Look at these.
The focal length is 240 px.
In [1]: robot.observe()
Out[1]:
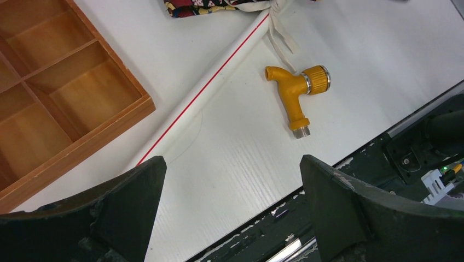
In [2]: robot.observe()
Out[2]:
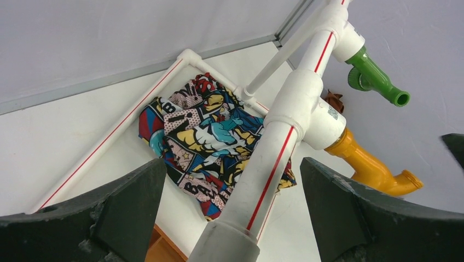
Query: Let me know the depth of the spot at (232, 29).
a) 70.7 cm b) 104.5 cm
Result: a
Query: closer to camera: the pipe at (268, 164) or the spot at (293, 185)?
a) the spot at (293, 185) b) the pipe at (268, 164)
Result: b
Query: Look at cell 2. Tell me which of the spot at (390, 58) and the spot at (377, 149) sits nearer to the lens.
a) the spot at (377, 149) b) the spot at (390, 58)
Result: b
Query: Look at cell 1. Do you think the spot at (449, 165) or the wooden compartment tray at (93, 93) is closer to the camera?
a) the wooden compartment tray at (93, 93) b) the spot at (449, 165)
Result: a
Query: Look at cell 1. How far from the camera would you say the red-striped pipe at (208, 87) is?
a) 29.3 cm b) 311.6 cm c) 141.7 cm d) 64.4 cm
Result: a
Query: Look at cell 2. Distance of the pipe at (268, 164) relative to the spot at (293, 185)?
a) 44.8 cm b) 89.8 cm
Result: a
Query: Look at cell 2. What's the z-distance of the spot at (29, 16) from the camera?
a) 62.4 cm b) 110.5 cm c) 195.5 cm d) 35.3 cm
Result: d
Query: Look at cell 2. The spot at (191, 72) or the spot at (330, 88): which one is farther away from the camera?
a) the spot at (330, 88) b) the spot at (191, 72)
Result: a
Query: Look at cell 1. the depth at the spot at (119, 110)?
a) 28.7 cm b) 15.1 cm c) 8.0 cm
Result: a
